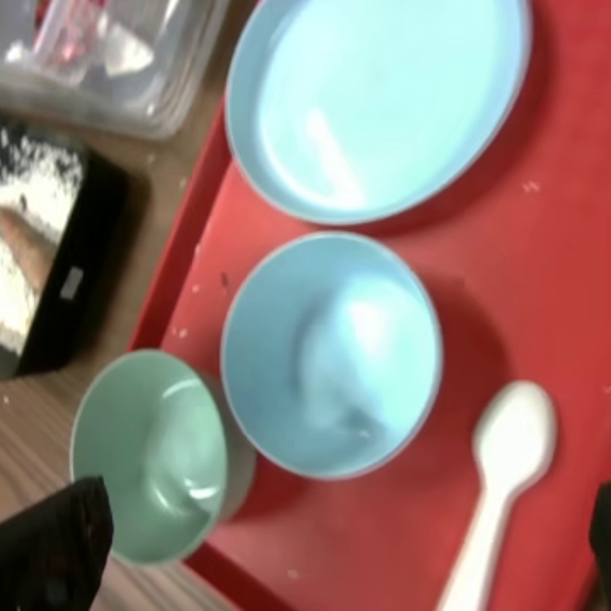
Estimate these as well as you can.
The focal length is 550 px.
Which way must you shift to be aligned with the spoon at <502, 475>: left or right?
The answer is right.
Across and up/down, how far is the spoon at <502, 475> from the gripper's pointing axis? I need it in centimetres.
It's 7.2 centimetres right and 11.3 centimetres down.
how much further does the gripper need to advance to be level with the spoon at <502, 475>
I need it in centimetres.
13.4 centimetres.
